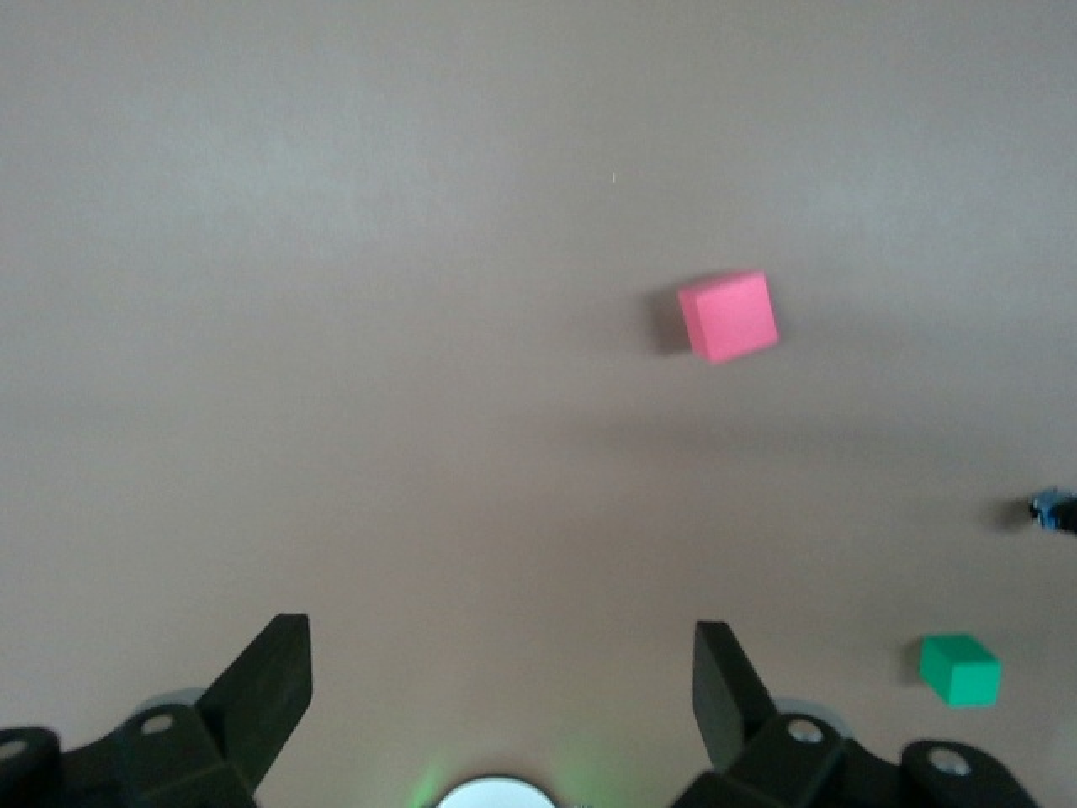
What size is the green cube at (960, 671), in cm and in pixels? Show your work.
Physical size ≈ 7.0 cm
Edge pixels: (960, 635), (960, 706)
Apparent size = 706 - 635 = 71 px
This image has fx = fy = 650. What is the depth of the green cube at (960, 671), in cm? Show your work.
Depth = focal length * physical size / apparent size = 650 * 7.0 / 71 = 64.1 cm
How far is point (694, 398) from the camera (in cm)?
61.6
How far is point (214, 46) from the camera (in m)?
0.528
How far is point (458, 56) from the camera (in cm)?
53.6
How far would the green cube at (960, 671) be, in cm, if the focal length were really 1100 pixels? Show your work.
Depth = focal length * physical size / apparent size = 1100 * 7.0 / 71 = 108.5 cm
